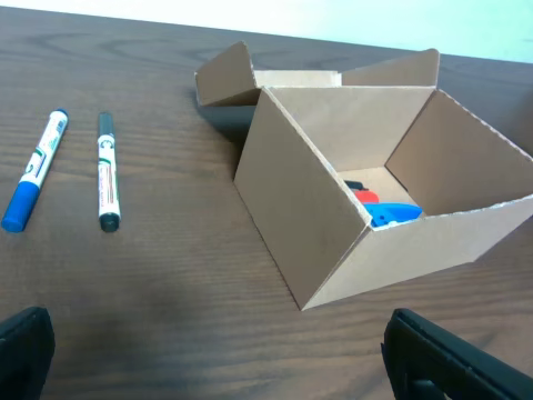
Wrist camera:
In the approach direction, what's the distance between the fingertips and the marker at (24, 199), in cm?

16.5 cm.

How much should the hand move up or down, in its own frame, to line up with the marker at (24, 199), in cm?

Down by 4.2 cm.

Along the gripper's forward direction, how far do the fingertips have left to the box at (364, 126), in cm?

26.2 cm.

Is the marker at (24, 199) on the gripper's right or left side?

Left.

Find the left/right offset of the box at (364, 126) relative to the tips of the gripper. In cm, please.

Right by 14.0 cm.

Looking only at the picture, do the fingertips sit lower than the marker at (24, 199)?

Yes.

